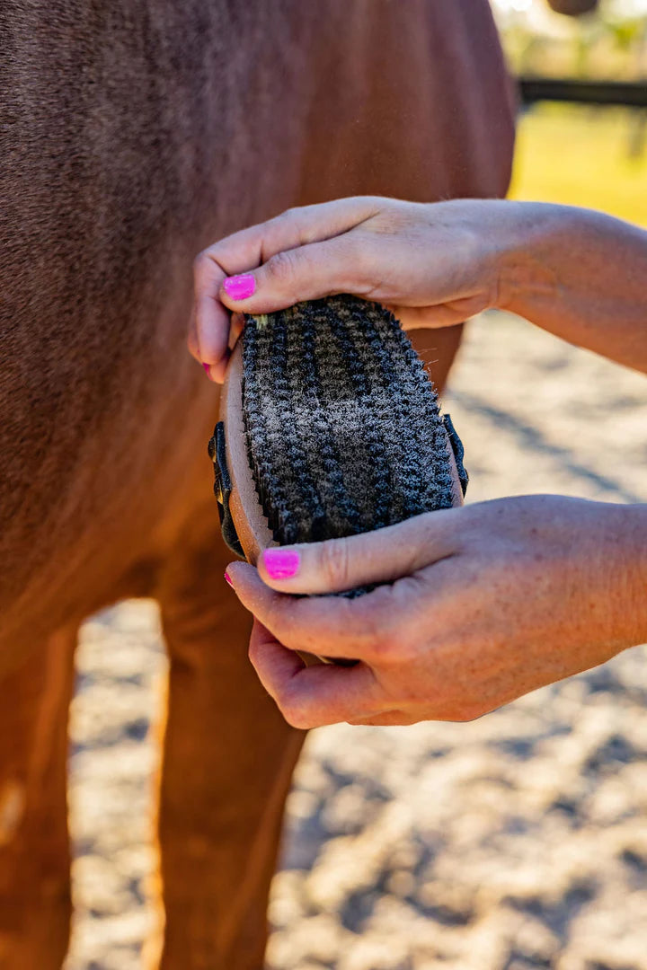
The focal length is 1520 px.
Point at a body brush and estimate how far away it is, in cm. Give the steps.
Pixel: (328, 429)
Opposite edges: (246, 558), (394, 319)
Size in pixels = √((394 − 246)² + (558 − 319)²) = 281 px
True size ≈ 9.8 cm
Distance from the camera = focal length × true size ÷ size in pixels = 1520 × 9.8 ÷ 281 = 53.0 cm
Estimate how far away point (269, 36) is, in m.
0.676
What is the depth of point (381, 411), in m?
0.538
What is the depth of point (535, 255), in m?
0.635
